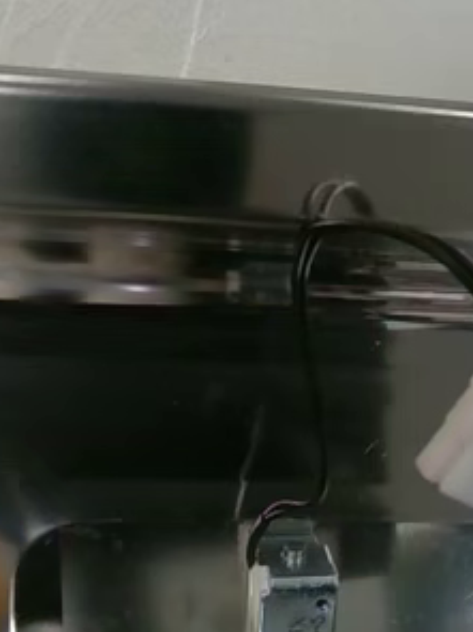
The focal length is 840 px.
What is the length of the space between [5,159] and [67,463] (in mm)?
52

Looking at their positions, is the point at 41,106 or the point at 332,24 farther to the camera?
the point at 332,24

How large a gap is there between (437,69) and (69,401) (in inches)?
2.50

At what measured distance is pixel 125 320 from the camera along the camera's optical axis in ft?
0.354

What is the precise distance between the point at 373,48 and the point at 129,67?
30 millimetres

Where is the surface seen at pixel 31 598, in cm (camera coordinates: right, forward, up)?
(-2.8, 11.7, -3.9)

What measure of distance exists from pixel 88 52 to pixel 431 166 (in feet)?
0.153

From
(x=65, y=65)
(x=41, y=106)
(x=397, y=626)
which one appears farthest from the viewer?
(x=397, y=626)

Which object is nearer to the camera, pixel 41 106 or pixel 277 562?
pixel 41 106

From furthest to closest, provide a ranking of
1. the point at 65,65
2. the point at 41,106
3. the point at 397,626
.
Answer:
1. the point at 397,626
2. the point at 65,65
3. the point at 41,106

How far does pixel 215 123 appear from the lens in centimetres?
7.2

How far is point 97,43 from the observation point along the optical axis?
0.100 metres

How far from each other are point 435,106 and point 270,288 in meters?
0.039

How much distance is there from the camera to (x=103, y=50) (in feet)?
0.328

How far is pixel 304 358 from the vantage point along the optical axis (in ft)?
0.367

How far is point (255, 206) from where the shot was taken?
7.5cm

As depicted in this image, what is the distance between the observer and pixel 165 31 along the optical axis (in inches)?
3.95

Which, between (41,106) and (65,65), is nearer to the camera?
(41,106)

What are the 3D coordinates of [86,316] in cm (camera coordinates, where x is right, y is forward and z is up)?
(-1.9, 10.7, 0.0)

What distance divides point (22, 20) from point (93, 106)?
3.5 cm

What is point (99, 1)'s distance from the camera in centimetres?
9.9

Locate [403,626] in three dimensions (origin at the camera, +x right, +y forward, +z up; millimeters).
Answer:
(25, 125, -46)

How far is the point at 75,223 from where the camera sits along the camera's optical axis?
0.076 m
